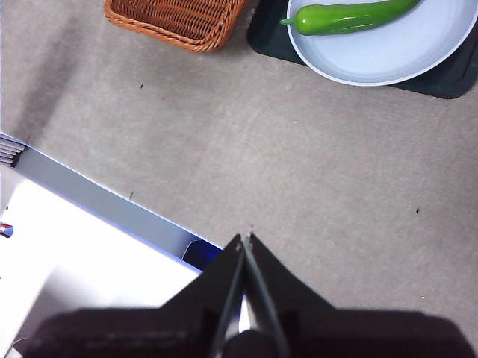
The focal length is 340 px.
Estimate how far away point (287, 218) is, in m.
0.385
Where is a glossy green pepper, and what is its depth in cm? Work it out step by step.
Position in the image: (314, 19)
Edges: (280, 22), (403, 14)
Apparent size = √((403 - 280)² + (22 - 14)²) = 123 px
Real size ≈ 13.6 cm
Depth = focal length · real size / apparent size = 340 · 13.6 / 123 = 37.6 cm
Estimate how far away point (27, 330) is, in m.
0.466
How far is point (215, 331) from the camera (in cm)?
7.2
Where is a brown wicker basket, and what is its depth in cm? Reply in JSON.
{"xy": [193, 25], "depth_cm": 46.7}
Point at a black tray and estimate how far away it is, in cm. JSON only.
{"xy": [450, 80], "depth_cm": 35.6}
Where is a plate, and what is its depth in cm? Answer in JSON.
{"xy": [390, 54], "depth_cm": 37.8}
